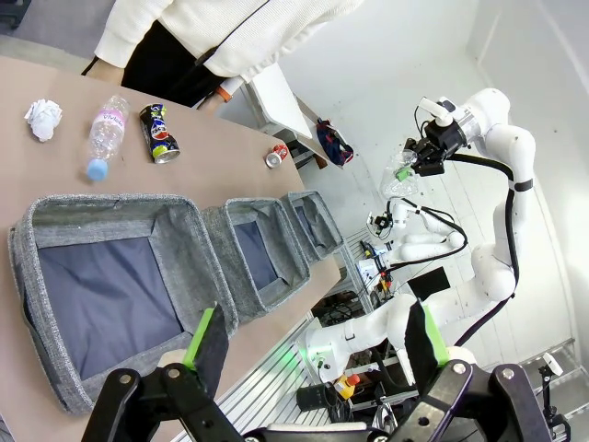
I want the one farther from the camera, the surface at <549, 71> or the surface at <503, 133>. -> the surface at <549, 71>
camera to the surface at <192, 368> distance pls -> 0.10 m
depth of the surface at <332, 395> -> 1.01 m
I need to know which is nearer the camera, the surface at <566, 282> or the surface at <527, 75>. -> the surface at <527, 75>
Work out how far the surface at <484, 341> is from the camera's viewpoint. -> 3.40 m
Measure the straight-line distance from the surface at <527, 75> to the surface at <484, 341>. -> 2.96 m
